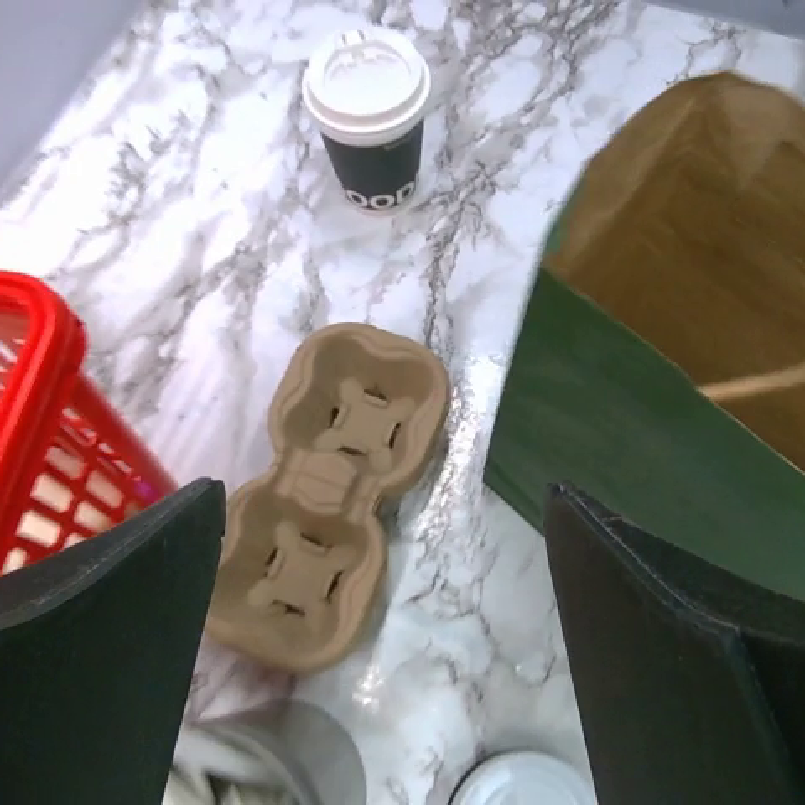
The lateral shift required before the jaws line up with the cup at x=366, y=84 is 0.022 m to the left.
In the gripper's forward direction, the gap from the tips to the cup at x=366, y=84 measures 0.360 m.
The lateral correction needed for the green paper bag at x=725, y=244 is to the right.
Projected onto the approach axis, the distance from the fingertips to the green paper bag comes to 0.151 m.
